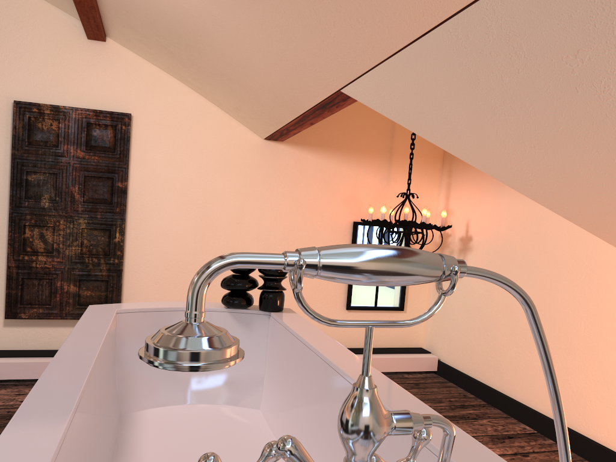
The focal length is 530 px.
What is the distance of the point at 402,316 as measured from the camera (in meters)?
3.95

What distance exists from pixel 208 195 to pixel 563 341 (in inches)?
88.6

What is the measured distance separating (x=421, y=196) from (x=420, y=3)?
2.62 metres

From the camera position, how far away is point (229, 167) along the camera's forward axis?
3507 mm

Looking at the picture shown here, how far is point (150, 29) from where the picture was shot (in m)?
2.74

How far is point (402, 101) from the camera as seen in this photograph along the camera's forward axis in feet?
5.78

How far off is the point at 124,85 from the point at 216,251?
1.18 metres

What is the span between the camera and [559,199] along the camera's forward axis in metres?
1.39

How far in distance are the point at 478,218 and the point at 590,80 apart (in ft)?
7.95

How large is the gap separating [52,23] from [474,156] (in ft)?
9.16

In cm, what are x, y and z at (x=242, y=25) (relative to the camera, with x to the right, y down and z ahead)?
(-26, -89, 210)

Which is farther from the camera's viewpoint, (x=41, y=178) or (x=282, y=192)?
(x=282, y=192)

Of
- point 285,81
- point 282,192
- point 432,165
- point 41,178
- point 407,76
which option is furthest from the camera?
point 432,165

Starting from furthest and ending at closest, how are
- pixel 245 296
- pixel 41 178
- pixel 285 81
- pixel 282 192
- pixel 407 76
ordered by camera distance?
pixel 282 192, pixel 41 178, pixel 285 81, pixel 245 296, pixel 407 76

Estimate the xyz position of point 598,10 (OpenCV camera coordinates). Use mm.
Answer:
(538, -449, 989)

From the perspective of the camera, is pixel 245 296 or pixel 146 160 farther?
pixel 146 160

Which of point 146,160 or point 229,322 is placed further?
point 146,160

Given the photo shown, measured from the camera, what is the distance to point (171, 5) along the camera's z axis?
229 centimetres

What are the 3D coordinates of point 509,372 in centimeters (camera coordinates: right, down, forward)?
(117, 70, 309)

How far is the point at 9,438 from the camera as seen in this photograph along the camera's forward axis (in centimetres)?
85

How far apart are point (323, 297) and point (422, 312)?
31.2 inches

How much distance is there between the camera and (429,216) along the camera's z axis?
3.65m

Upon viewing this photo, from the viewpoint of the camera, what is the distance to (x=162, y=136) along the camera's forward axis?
11.1 feet
